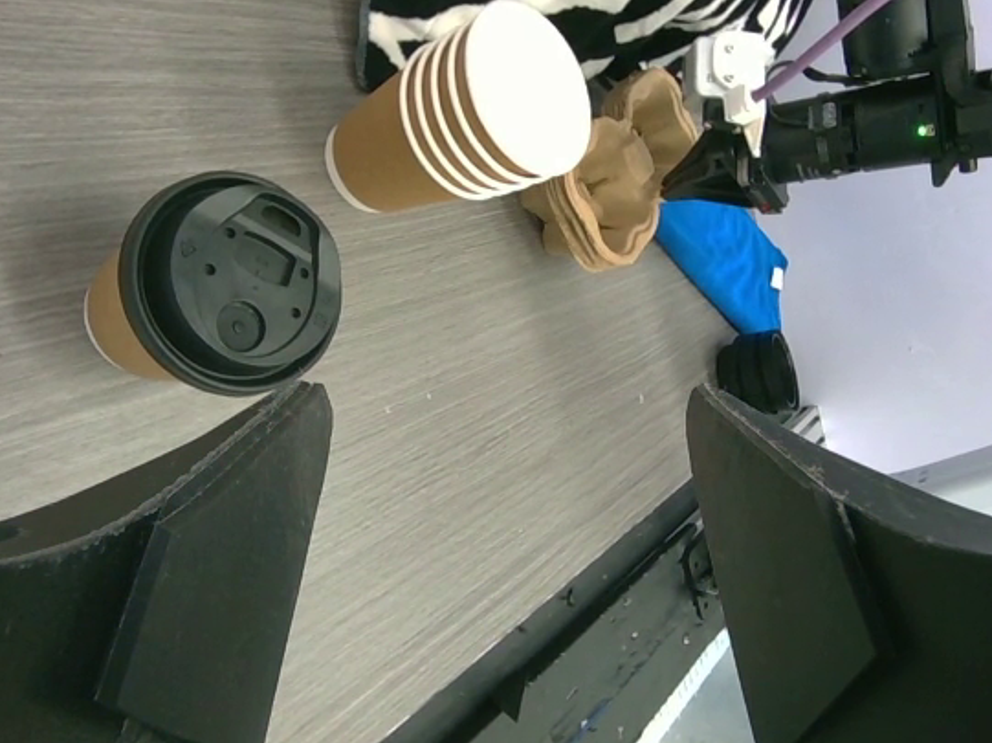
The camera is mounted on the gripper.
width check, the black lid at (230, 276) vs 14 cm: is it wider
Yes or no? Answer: No.
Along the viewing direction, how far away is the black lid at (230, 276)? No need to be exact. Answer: Close to 27 cm.
